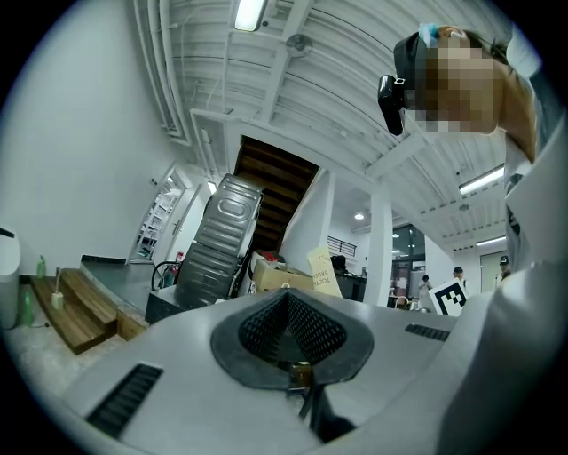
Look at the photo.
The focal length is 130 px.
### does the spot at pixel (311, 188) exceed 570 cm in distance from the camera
no

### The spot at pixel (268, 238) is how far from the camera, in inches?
126.9 in

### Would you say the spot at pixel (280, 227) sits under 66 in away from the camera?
no

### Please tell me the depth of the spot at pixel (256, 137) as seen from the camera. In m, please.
1.643 m

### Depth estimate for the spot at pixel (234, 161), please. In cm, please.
220.9 cm

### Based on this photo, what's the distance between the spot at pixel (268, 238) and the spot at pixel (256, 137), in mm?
2218 mm

